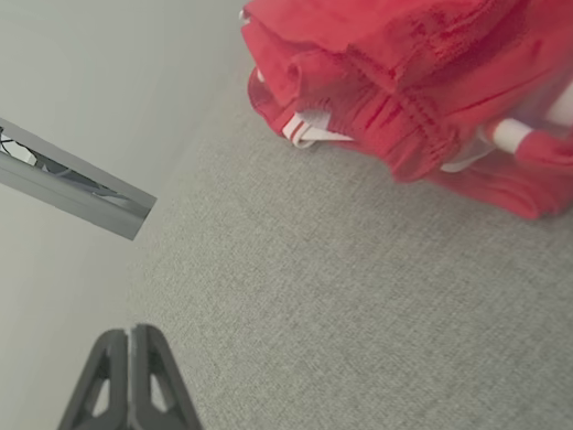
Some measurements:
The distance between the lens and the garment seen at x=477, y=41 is 0.167 m.
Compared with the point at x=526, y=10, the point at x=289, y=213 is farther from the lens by 0.086 m.
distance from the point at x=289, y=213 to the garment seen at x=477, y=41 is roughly 0.109 m
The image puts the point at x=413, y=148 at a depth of 0.176 m.
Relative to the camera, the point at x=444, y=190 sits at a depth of 0.195 m.
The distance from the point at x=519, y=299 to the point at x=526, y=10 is 0.076 m.
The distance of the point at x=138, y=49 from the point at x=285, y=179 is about 0.449 m.
